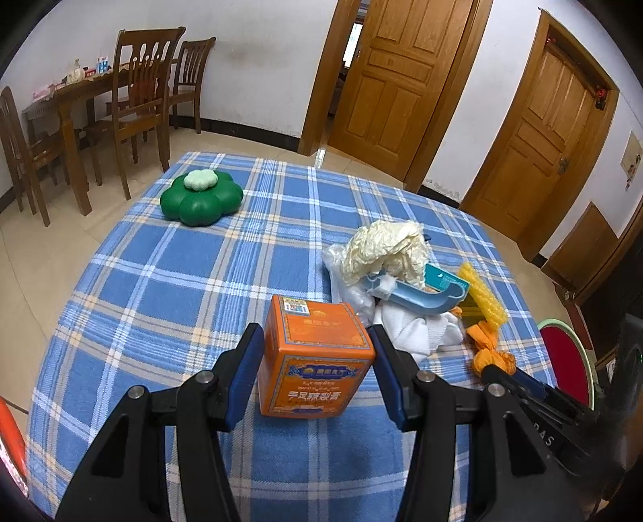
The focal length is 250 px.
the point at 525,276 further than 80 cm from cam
Yes
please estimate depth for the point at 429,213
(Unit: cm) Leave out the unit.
37.6
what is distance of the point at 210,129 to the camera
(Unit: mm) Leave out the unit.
1835
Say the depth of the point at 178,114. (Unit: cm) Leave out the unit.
174.8
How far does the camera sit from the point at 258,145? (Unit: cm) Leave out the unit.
178.9
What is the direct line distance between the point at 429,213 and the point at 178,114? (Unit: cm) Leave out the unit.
245.6
